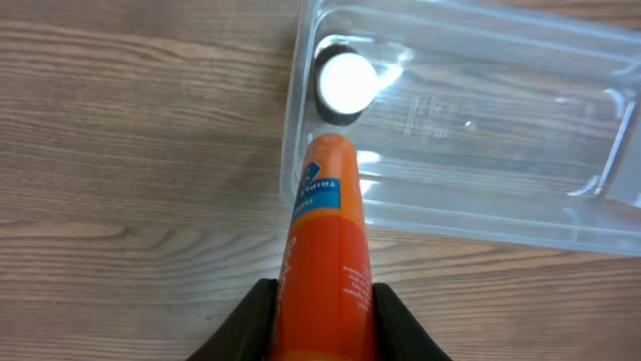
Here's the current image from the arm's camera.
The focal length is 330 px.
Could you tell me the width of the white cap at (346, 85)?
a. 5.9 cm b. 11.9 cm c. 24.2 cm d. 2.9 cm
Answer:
d. 2.9 cm
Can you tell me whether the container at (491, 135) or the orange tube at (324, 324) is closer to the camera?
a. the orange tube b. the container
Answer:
a. the orange tube
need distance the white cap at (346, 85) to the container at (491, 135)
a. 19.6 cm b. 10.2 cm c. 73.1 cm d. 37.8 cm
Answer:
a. 19.6 cm
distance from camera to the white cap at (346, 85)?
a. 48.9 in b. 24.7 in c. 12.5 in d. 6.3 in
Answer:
d. 6.3 in
